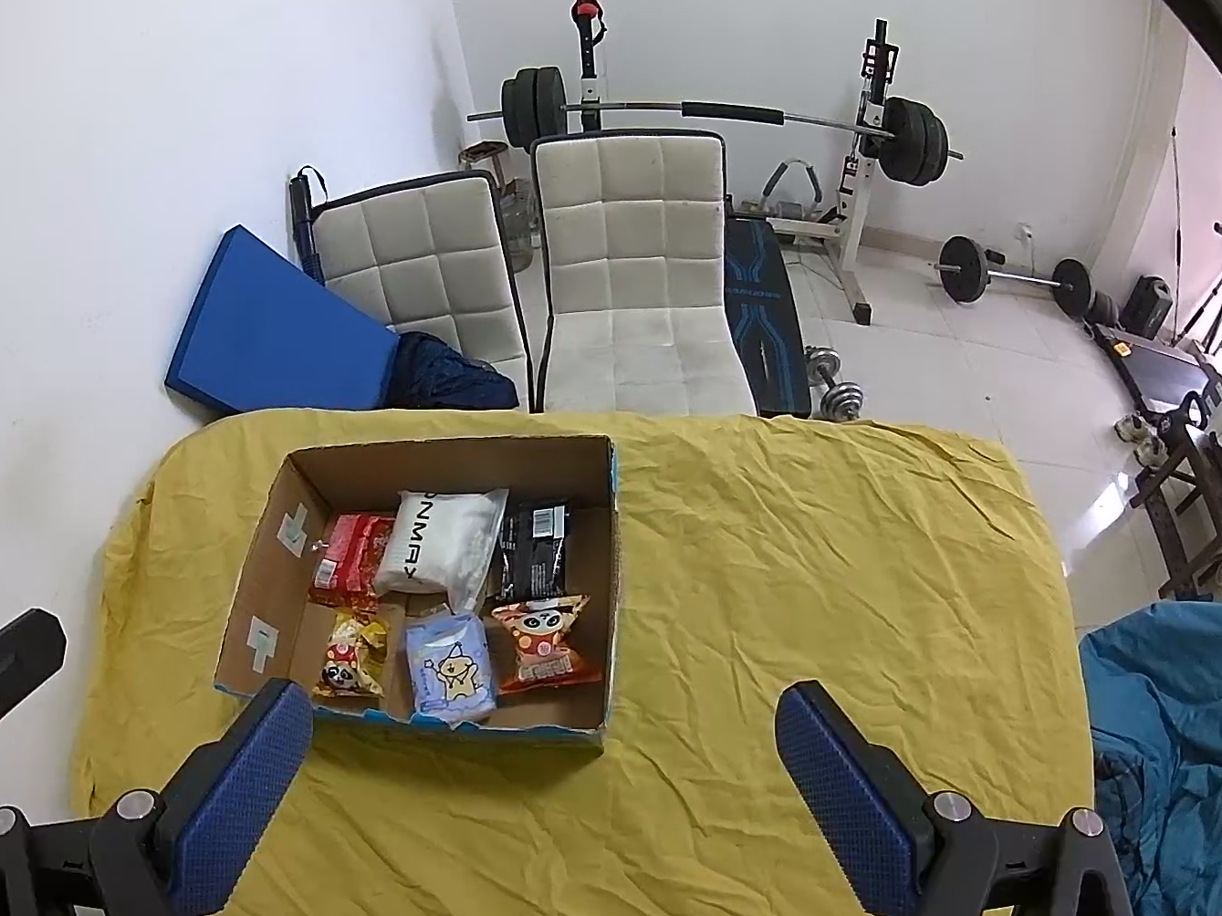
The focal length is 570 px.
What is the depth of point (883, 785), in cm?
7.3
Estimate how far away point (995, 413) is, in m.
1.446
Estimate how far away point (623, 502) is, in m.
0.544
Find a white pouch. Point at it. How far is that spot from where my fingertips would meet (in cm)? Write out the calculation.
Where the fingertips would meet: at (549, 668), depth ≈ 12.9 cm
White pouch: at (442, 544), depth ≈ 53.1 cm
Ahead = object depth − fingertip depth = 53.1 − 12.9 = 40.2 cm
Right of the fingertips ≈ -9.8 cm
Down from the fingertips ≈ -0.7 cm
Total distance = √(ahead² + right² + down²) = √(40.2² + (-9.8)² + (-0.7)²) = 41.4 cm
